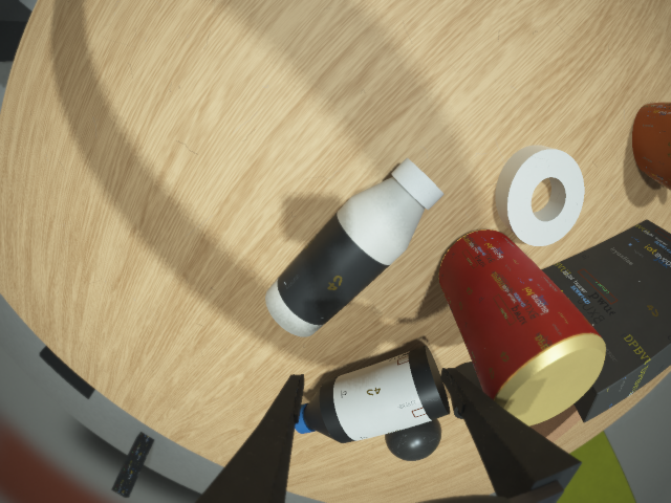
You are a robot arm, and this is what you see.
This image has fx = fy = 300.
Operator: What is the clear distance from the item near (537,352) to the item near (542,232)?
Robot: 0.5 cm
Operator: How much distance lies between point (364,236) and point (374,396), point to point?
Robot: 13.4 cm
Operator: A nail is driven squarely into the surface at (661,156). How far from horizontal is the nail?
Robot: 5 degrees
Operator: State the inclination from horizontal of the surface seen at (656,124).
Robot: 84 degrees
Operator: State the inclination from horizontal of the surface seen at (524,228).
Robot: 0 degrees
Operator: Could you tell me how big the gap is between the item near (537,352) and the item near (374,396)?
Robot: 4.0 cm
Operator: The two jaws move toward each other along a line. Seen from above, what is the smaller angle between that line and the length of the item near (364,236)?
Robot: 49 degrees
